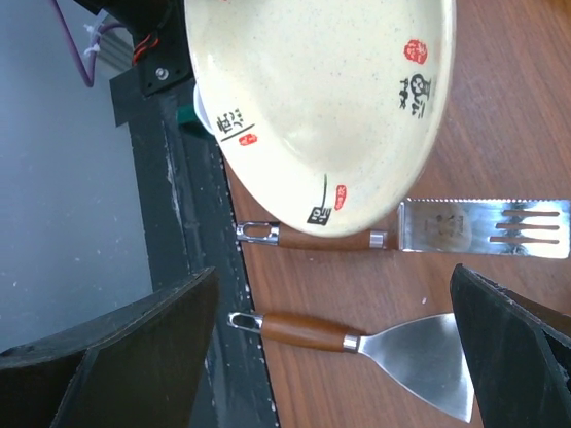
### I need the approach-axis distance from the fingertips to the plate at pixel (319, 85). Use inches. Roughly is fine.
3 in forward.

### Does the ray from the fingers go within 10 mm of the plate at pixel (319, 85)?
No

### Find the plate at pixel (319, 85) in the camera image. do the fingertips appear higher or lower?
Lower.

